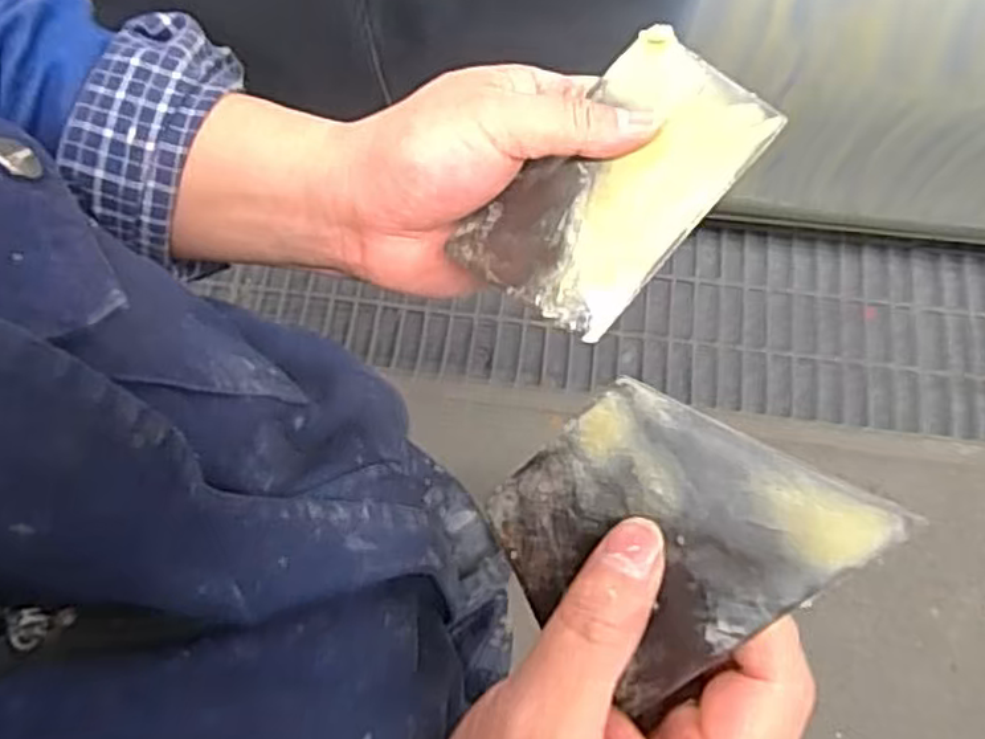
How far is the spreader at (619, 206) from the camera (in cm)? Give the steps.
Edge pixels: (717, 70), (516, 298)
True span ≈ 10.6 cm
Span in the image = √((717 - 516)² + (298 - 70)²) = 304 px
Focal length ≈ 890 px
Depth = focal length · true span / span in the image = 890 · 10.6 / 304 = 31.0 cm
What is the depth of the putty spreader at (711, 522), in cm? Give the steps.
Edge pixels: (633, 723), (885, 499)
True span ≈ 9.0 cm
Span in the image = √((885 - 633)² + (723 - 499)²) = 337 px
Depth = focal length · true span / span in the image = 890 · 9.0 / 337 = 23.8 cm
